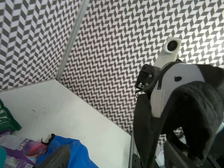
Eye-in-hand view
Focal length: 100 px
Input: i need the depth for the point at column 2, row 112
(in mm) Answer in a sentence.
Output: The estimated depth of the point at column 2, row 112 from the camera is 371 mm.
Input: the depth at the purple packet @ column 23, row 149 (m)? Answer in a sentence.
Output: The range from the camera to the purple packet @ column 23, row 149 is 0.315 m.
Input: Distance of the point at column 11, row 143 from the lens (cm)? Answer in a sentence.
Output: From where the picture was taken, the point at column 11, row 143 is about 30.9 cm away.
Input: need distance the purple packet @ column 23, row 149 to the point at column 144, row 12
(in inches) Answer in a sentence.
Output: From the purple packet @ column 23, row 149 to the point at column 144, row 12 it is 32.4 in.
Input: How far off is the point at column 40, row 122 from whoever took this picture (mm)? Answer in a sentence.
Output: The point at column 40, row 122 appears at a camera distance of 448 mm.
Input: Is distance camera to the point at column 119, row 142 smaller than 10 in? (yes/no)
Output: no
